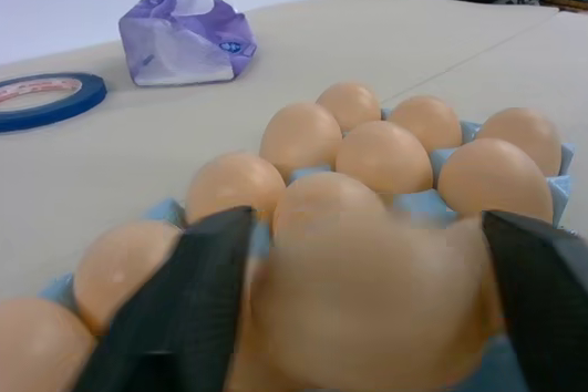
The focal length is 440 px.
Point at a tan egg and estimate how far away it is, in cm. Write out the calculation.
Position in the image: (525, 127)
Endpoints: (491, 116), (561, 153)
Size in the image = sqrt((561 - 491)**2 + (153 - 116)**2) = 79 px
Physical size ~ 3.7 cm
Distance = focal length * physical size / size in the image = 440 * 3.7 / 79 = 20.6 cm
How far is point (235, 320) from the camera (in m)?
0.080
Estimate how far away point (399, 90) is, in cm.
38.7
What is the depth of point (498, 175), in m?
0.167
